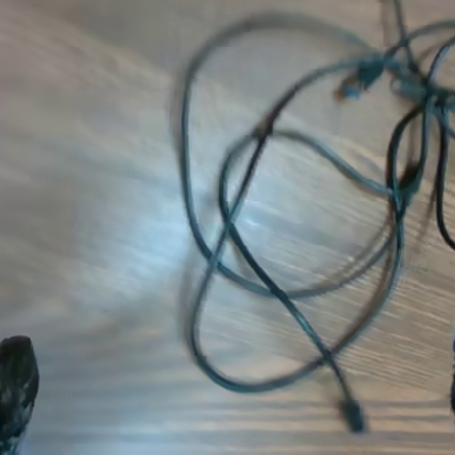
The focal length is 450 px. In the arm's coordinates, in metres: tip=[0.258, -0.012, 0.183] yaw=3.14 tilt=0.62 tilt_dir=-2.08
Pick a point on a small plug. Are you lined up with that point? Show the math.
Small plug: pixel (350, 407)
Spot straight below the gripper: (145, 283)
Error right in the picture ≈ 0.146 m
Error up in the picture ≈ -0.092 m
Picture right, in the arm's axes = (cos(yaw), sin(yaw)) = (cos(3.14), sin(3.14)) = (-1.000, 0.002)
Picture up, in the arm's axes = (-sin(yaw), cos(yaw)) = (-0.002, -1.000)
Move = error right * picture right + error up * picture up = 0.146 * (-1.000, 0.002) + (-0.092) * (-0.002, -1.000) = (-0.146, 0.092) m
New position = tip + move = (0.258, -0.012) + (-0.146, 0.092) = (0.112, 0.080) m
Distance to move = sqrt((-0.146)^2 + 0.092^2) = 0.173 m
Lined up (within 0.02 m)? 0.173 >= 0.02, so no
